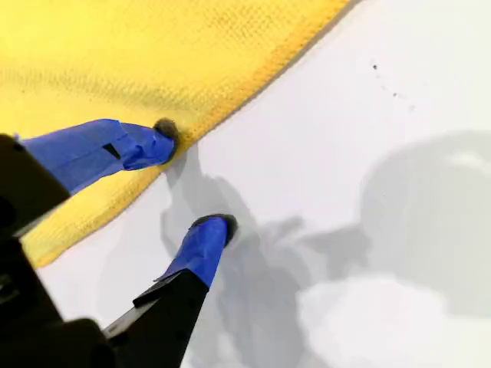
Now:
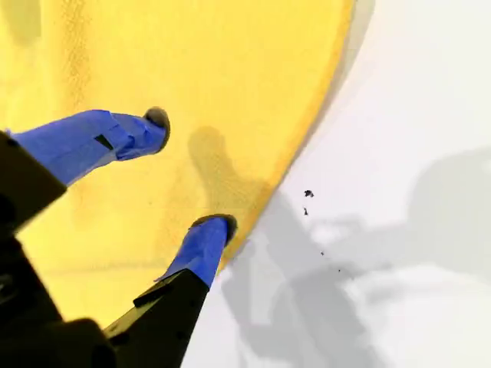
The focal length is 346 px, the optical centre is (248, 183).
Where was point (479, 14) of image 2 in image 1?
out of view
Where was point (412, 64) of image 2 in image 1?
out of view
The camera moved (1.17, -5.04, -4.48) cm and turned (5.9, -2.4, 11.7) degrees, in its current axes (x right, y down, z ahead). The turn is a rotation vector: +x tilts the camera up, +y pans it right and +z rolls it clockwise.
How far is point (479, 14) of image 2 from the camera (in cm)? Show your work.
In image 1: out of view, so can't triangulate
Depth ≈ 11.6 cm
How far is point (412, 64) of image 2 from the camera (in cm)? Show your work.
In image 1: out of view, so can't triangulate
Depth ≈ 12.5 cm
